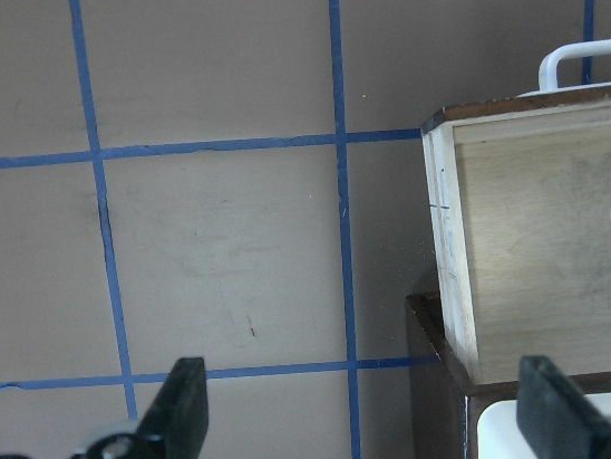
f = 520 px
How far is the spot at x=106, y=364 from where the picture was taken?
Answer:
Approx. 555 millimetres
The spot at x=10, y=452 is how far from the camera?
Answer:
Approx. 575 millimetres
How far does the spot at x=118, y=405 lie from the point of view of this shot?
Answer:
Approx. 562 millimetres
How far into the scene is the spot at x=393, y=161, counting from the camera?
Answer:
Approx. 512 millimetres
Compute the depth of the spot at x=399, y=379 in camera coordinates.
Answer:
Approx. 550 millimetres
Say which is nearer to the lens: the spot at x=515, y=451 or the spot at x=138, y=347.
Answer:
The spot at x=515, y=451
